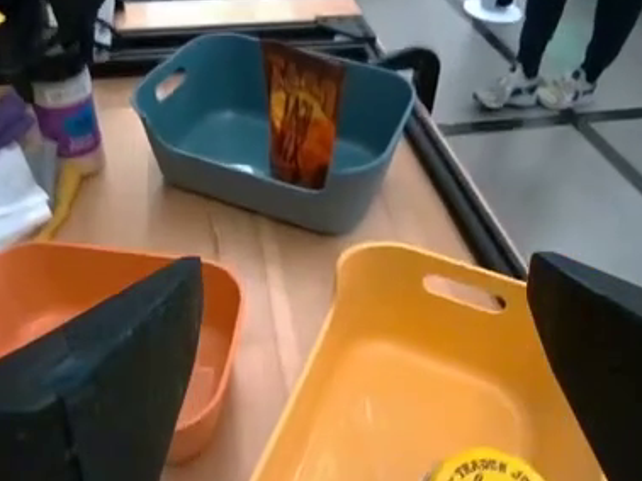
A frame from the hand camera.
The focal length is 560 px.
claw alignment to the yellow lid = right by 5.1 centimeters / down by 10.6 centimeters
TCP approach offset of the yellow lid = 5.3 centimeters
